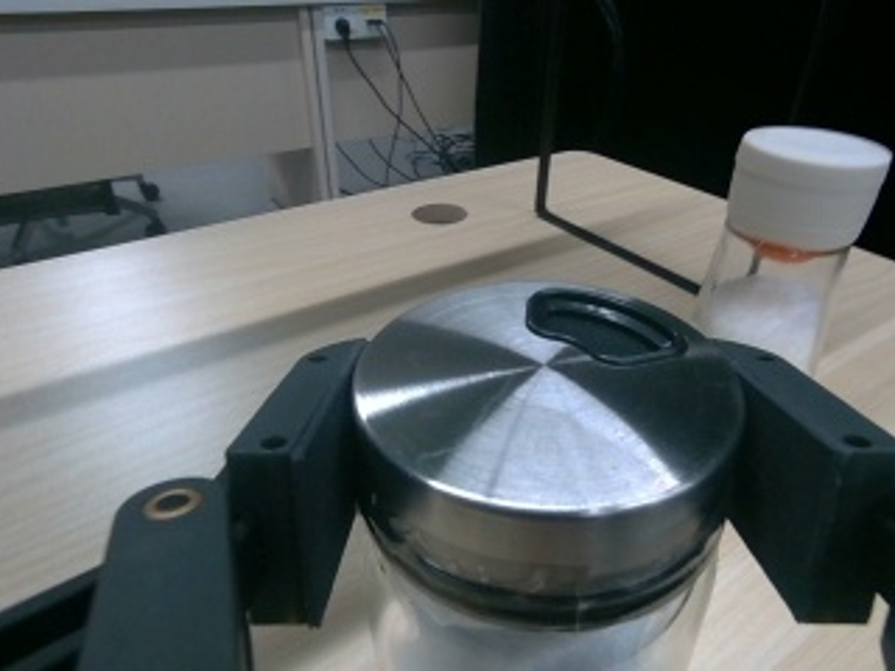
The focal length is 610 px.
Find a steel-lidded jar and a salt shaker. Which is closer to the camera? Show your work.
Steel-lidded jar: at (546, 398), depth ~ 7.6 cm
Salt shaker: at (812, 171), depth ~ 24.6 cm
Depths: 7.6 < 24.6
Closer: steel-lidded jar
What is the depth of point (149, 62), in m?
1.332
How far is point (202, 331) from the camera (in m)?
0.400
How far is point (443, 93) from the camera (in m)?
1.780
